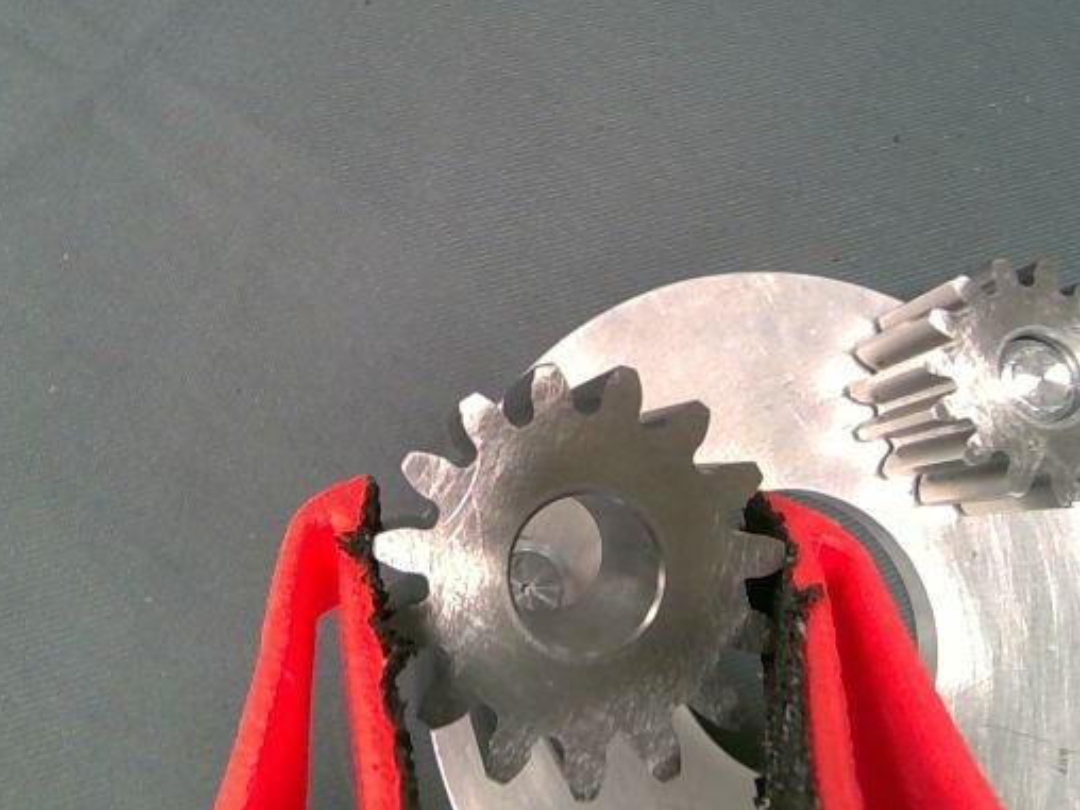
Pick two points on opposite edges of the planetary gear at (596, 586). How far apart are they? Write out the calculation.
True size: about 3.3 cm
Opposite edges: (433, 526), (742, 641)
Apparent size = sqrt((742 - 433)^2 + (641 - 526)^2) = 330 px
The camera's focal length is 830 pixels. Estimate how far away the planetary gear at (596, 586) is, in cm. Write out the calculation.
Distance from the camera = focal length * true size / apparent size = 830 * 3.3 / 330 = 8.3 cm
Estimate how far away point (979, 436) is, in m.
0.132
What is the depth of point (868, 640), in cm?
7.5
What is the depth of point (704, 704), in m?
0.080
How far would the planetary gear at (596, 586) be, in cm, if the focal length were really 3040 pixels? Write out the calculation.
Distance from the camera = focal length * true size / apparent size = 3040 * 3.3 / 330 = 30.4 cm
